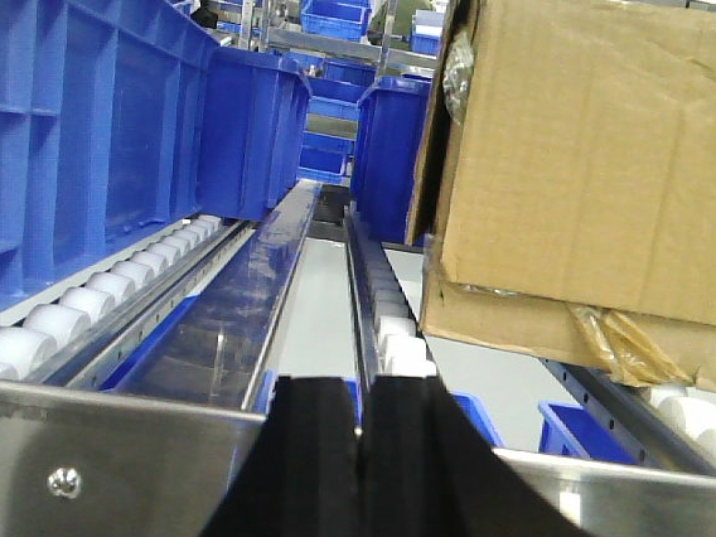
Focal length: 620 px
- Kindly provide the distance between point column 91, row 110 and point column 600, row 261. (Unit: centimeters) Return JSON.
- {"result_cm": 28.4}
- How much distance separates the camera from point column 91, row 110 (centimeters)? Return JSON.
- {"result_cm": 33.1}
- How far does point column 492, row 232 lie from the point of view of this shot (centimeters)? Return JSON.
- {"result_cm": 33.2}
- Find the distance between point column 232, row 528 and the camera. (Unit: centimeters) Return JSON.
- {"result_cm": 7.4}
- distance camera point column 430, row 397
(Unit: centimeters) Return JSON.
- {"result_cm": 10.2}
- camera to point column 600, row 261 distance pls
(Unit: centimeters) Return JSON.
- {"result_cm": 33.5}
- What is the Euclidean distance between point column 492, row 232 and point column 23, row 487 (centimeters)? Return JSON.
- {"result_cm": 24.1}
